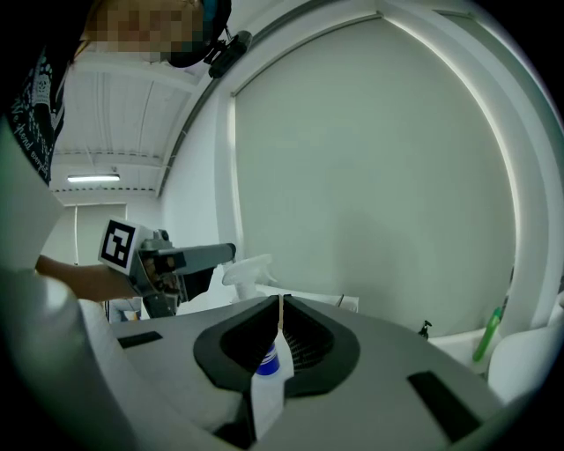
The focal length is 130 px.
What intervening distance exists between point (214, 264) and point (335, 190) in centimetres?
56.1

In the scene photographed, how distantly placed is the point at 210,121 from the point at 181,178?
88.3 cm

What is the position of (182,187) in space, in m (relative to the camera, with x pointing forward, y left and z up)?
(1.363, 1.208, 0.477)

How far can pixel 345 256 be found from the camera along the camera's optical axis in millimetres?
553

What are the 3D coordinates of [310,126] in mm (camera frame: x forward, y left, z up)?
(601, -149, 531)

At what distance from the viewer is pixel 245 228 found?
94.0 cm

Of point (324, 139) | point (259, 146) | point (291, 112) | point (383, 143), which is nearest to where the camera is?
point (383, 143)

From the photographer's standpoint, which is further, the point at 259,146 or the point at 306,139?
the point at 259,146

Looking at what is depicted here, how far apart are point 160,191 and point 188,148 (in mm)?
2408

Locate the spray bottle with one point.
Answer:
(247,271)

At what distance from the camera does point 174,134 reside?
4.674 feet

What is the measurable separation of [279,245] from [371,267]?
48.3cm

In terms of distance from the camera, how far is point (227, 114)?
0.949 metres

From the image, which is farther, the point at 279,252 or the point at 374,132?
the point at 279,252

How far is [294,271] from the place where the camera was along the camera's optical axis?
716 mm

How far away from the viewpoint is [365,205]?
49.5 centimetres

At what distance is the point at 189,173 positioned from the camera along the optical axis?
1216 millimetres

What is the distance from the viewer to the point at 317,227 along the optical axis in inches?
24.64
